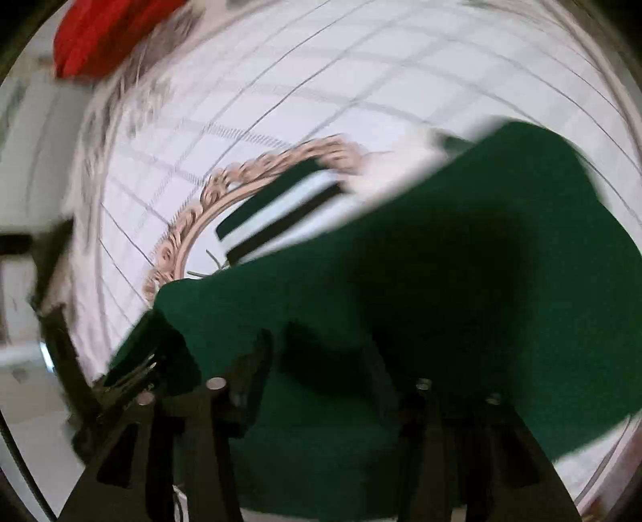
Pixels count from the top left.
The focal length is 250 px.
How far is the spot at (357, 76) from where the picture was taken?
Depth: 0.18 metres.
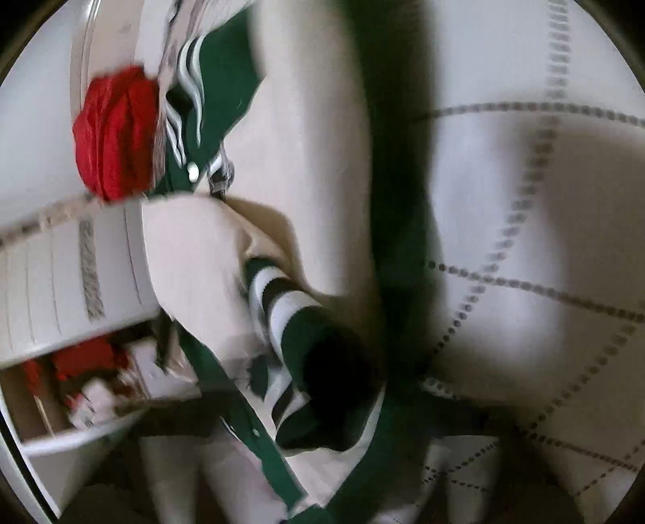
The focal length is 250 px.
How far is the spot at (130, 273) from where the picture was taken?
Depth: 1.26 metres.
